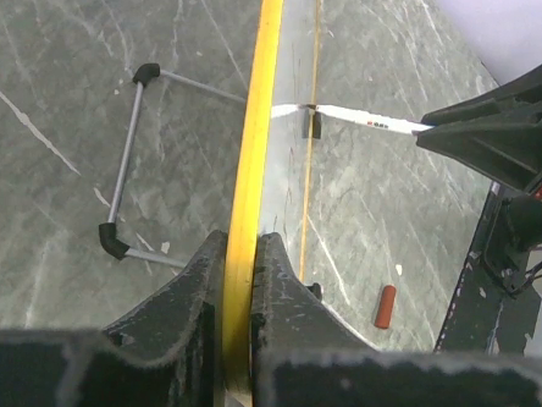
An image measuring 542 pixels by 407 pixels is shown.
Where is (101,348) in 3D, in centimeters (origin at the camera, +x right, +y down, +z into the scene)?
(-1.1, 1.0, 3.5)

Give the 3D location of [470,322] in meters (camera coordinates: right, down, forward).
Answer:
(0.206, 0.122, 0.549)

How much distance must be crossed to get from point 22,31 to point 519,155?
0.346 m

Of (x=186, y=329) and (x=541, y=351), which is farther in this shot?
(x=541, y=351)

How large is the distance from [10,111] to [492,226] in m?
0.527

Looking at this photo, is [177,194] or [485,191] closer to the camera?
[177,194]

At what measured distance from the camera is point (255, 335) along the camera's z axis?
77 mm

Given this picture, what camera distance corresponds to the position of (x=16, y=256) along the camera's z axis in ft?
1.018

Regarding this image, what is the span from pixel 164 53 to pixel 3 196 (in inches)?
6.98

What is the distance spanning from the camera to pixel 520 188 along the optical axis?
1.190ft

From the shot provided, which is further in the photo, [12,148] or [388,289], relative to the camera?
[388,289]

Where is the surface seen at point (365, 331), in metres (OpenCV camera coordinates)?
(0.081, 0.110, 0.460)

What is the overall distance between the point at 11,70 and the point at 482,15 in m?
0.694

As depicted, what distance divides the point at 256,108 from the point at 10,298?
24.5cm

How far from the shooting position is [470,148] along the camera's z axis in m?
0.355

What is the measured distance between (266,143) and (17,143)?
26.7 centimetres

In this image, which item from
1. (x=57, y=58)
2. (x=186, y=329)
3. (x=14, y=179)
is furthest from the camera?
(x=57, y=58)

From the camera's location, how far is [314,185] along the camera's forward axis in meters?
0.480

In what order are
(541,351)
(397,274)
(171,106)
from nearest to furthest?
(171,106) < (397,274) < (541,351)

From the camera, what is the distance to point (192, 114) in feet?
1.381

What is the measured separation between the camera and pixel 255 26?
503mm

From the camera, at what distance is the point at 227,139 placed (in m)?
0.435

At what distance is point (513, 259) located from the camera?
0.624m
